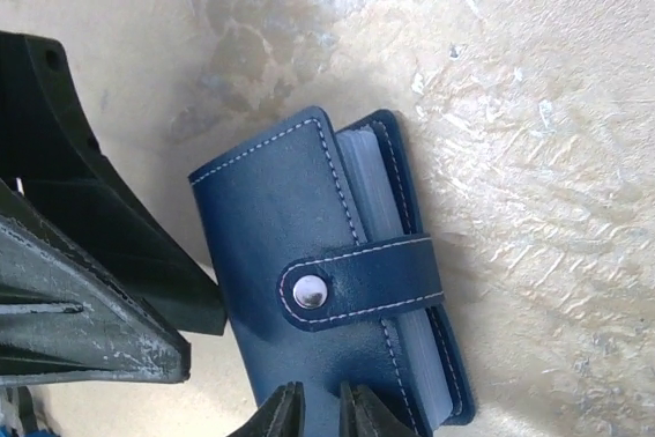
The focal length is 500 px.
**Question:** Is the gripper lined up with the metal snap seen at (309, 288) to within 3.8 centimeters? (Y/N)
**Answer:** Y

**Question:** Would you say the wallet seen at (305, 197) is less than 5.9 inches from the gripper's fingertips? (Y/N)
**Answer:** Y

